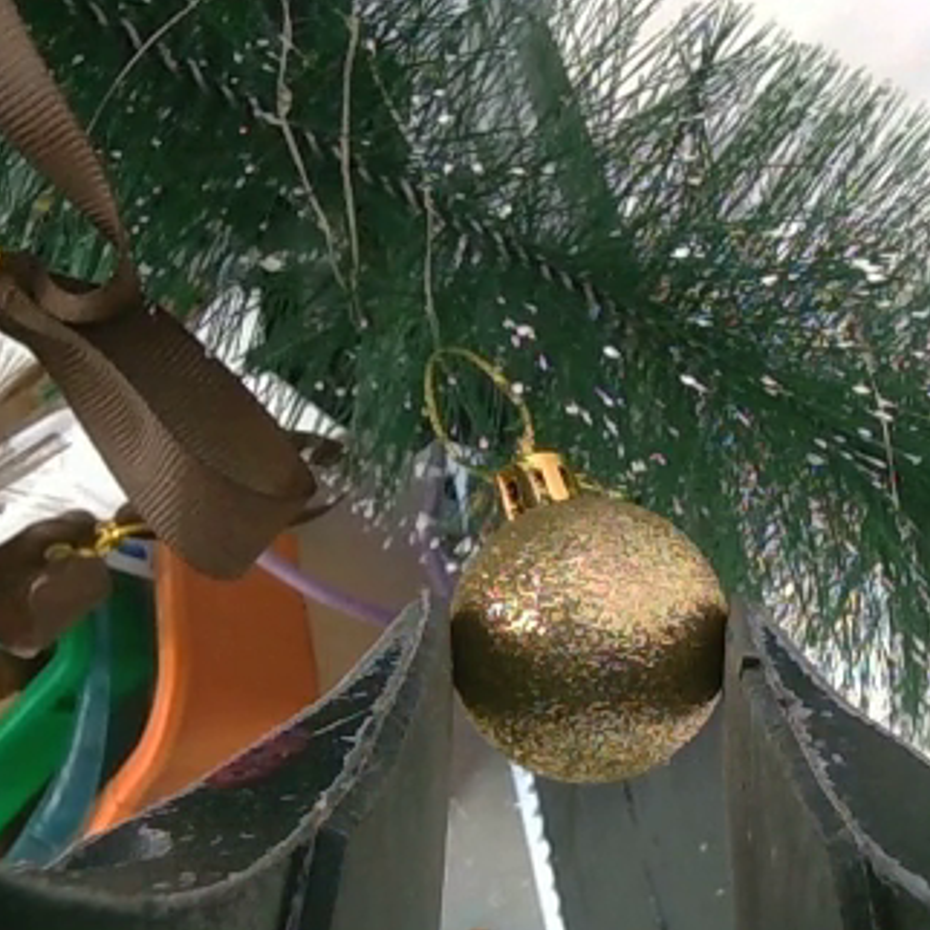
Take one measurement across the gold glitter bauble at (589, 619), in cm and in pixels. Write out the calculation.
True size ≈ 3.7 cm
Opposite edges: (589, 495), (589, 781)
Apparent size = 781 − 495 = 286 px
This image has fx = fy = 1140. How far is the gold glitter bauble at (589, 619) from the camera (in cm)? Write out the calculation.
Depth = focal length × true size / apparent size = 1140 × 3.7 / 286 = 14.7 cm
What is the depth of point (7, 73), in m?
0.130
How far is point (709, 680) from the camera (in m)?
0.144
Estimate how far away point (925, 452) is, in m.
0.209
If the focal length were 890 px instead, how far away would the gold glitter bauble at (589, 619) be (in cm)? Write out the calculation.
Depth = focal length × true size / apparent size = 890 × 3.7 / 286 = 11.5 cm
